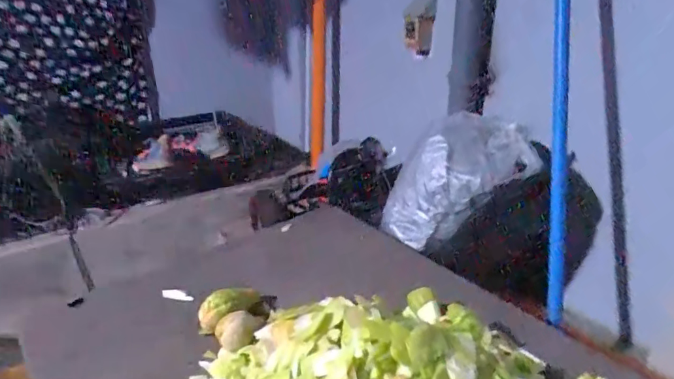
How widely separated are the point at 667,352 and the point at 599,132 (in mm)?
648

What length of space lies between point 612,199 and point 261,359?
3.458 feet

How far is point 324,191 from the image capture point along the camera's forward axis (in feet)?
5.605

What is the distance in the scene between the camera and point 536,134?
1054 mm

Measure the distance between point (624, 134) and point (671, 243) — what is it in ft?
1.085

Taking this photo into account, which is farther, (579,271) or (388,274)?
(579,271)

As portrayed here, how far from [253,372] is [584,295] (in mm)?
1079

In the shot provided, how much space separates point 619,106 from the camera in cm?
115.9

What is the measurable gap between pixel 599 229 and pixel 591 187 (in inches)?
4.76

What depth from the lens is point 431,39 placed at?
1.405 m

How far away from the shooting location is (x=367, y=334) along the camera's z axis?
0.573 m

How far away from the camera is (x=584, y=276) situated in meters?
1.334

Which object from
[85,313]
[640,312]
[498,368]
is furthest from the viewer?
[640,312]

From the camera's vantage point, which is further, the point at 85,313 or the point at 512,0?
the point at 512,0

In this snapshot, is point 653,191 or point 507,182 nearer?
point 507,182

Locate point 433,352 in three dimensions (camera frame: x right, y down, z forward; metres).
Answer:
(0.113, 0.190, 0.541)

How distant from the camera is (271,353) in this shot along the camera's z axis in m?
0.681

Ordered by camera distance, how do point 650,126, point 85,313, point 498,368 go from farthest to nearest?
point 650,126 > point 85,313 > point 498,368

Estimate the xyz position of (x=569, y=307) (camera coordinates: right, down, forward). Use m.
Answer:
(0.684, 0.347, 1.362)

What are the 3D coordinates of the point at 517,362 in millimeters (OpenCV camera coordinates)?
(270, 259, 695)

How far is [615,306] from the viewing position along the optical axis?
4.351 ft

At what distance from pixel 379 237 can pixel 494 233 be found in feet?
0.930

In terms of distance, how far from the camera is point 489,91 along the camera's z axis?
1288mm
